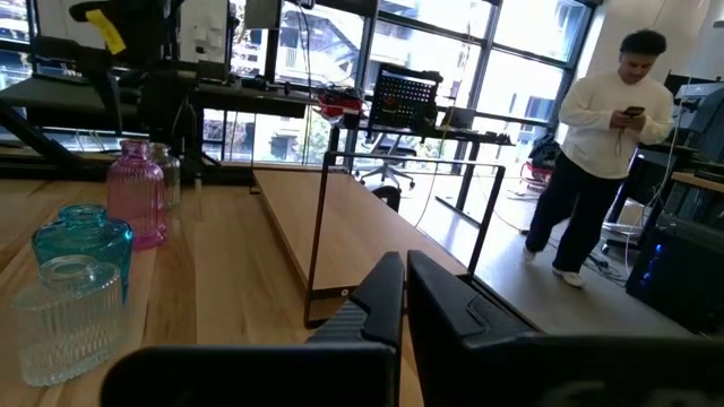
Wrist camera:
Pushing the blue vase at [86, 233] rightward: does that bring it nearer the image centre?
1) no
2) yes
2
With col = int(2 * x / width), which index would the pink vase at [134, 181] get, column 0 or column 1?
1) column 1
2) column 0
2
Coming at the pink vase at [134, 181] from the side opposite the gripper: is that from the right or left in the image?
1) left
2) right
1
